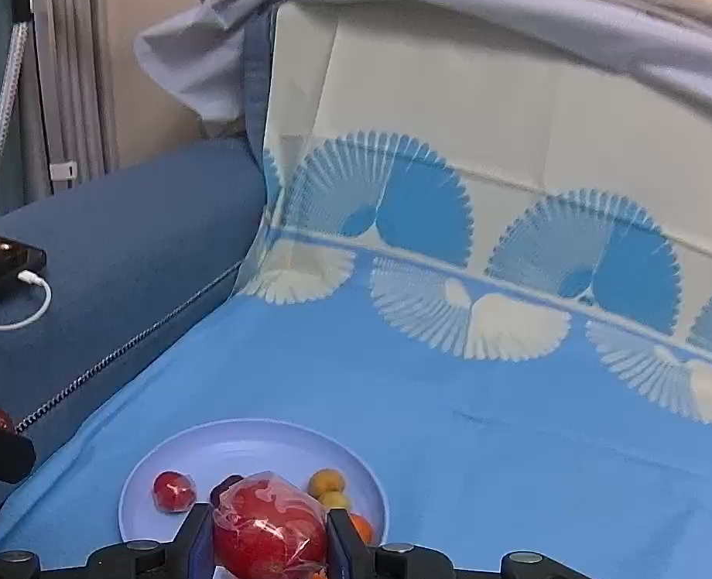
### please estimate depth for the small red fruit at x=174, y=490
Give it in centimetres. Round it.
40 cm

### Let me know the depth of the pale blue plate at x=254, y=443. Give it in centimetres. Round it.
48 cm

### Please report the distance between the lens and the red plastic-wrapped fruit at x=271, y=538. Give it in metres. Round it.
0.12 m

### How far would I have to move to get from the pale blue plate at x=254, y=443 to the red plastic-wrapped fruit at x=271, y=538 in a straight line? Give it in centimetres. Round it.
37 cm

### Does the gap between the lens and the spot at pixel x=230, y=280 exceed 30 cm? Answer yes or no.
yes

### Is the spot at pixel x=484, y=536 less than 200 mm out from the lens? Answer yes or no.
no

